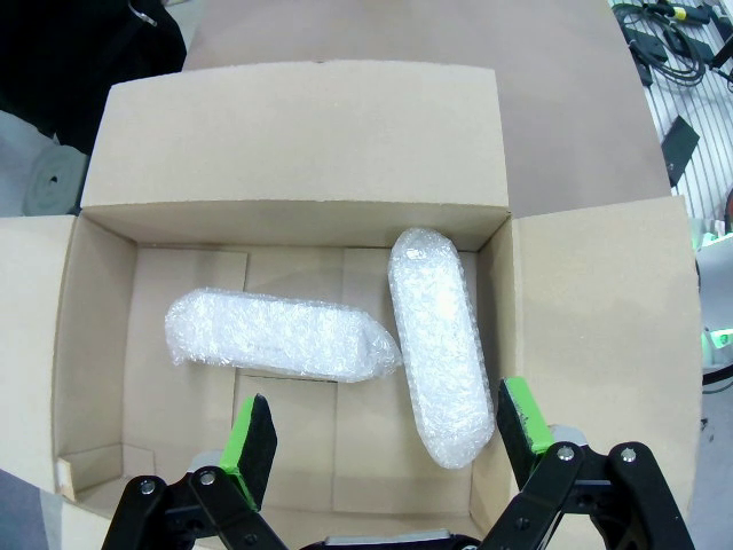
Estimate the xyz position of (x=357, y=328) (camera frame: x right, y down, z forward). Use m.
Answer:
(-0.005, 0.034, 0.290)

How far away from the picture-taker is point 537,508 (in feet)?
0.234

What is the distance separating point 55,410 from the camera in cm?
26.0

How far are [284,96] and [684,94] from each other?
774 mm

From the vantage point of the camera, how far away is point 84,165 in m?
0.963

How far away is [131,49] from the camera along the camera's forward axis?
0.491 metres

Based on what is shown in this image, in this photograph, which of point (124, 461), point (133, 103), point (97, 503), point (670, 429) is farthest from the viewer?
point (124, 461)

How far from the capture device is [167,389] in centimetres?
35.8

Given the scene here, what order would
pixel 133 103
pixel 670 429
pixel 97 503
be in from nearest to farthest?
pixel 670 429, pixel 97 503, pixel 133 103

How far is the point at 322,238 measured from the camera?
1.176 ft

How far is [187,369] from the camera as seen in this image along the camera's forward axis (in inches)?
14.23

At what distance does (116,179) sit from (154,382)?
0.194 metres

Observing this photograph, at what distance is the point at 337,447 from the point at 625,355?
0.246 meters

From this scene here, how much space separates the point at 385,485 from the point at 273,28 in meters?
0.520

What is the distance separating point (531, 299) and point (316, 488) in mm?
244

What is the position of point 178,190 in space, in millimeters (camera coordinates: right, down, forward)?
(-140, -66, 285)

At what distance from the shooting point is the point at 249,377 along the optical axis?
1.178ft

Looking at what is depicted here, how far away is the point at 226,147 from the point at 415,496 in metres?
0.331

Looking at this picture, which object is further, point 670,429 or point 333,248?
point 333,248

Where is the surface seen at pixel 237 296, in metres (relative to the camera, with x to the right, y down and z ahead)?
(-0.095, 0.012, 0.299)

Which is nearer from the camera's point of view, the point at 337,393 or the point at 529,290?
the point at 529,290

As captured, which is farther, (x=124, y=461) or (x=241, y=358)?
(x=124, y=461)

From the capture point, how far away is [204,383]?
0.359 meters
